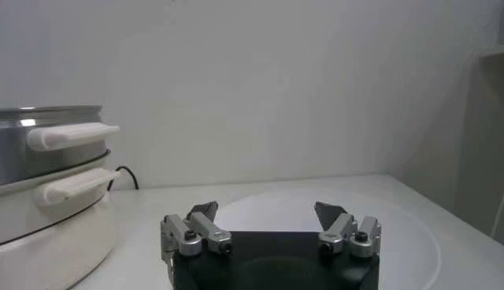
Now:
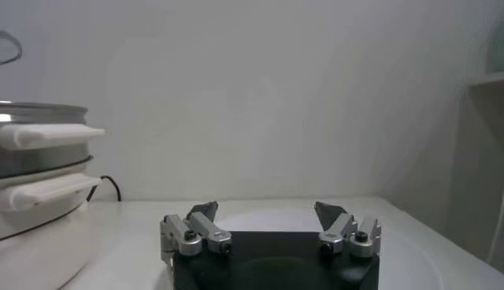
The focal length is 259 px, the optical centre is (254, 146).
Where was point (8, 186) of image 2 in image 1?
[40, 183]
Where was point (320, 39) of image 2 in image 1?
[323, 19]
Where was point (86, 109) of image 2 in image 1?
[100, 107]
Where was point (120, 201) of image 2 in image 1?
[137, 189]
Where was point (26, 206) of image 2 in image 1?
[58, 201]
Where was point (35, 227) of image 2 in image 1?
[66, 218]
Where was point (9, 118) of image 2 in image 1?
[33, 122]
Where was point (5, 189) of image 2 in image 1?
[38, 186]
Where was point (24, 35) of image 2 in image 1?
[33, 33]
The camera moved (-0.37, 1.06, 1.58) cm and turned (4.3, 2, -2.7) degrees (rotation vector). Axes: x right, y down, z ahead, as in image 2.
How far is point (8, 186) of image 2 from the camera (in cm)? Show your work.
Same point in image 1: (40, 183)
Lens distortion: small
With the camera's turn undone = (40, 183) rotated by (-4.3, -2, 2.7) degrees = (19, 194)
Parallax in x = 19 − 8 = 11 px
Pixels from centre = 19 − 254 = -235 px
Depth = (focal length × move right − pixels from centre × move ahead) / parallax = (259 × (-0.37) − (-235) × 1.58) / 11 = (-95.83 − (-371.3)) / 11 = 275.47 / 11 = 25.0 cm
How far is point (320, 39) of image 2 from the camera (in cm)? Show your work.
Same point in image 1: (323, 19)
Lens distortion: small
With the camera's turn undone = (323, 19) rotated by (-4.3, -2, 2.7) degrees = (317, 46)
Parallax in y = 46 − 39 = 7 px, too small to triangulate
Depth ≈ 62.0 cm
